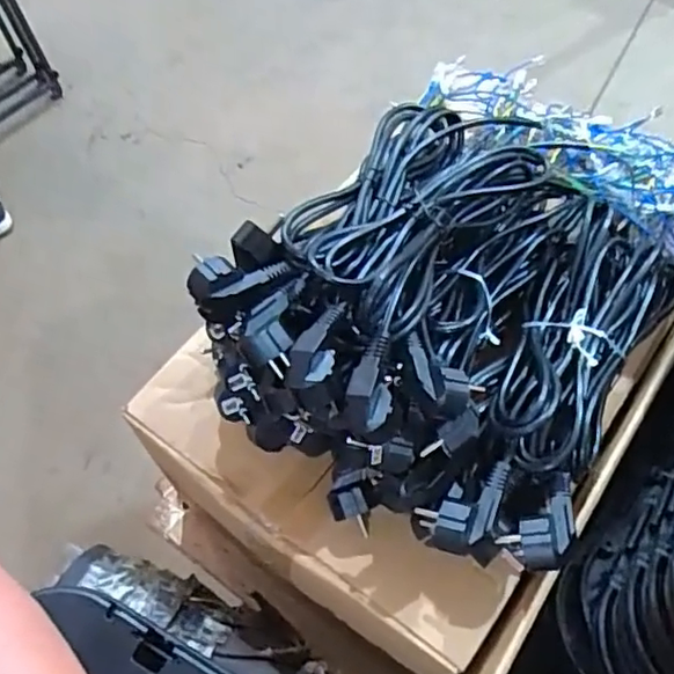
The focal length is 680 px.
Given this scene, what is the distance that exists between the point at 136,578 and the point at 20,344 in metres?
1.347

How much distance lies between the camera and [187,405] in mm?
585

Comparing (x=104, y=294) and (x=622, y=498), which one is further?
(x=104, y=294)

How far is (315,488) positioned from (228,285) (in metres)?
0.191

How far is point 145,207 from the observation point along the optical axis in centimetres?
200.3

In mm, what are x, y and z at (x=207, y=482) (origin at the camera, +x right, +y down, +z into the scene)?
(-105, 118, 550)

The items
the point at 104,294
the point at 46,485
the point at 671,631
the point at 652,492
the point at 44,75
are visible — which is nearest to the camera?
the point at 671,631

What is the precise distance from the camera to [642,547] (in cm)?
48.9

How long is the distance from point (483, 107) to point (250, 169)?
1341 millimetres

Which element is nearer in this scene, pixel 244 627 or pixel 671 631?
pixel 671 631

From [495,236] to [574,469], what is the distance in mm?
205

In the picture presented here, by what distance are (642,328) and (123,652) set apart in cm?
47.9

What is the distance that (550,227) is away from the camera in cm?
62.0

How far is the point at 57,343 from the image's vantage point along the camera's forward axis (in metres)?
1.772

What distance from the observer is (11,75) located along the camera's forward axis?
7.326ft

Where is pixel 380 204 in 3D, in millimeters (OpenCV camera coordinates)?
(35, -107, 547)

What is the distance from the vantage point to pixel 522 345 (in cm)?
53.9

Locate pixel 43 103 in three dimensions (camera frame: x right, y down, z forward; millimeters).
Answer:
(-964, -767, 2221)

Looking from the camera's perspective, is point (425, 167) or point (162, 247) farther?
point (162, 247)

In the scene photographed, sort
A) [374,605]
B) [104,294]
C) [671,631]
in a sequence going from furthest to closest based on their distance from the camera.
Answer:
[104,294], [374,605], [671,631]

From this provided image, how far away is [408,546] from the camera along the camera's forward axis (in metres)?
0.523

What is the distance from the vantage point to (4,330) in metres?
1.767

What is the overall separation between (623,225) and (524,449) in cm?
27.0
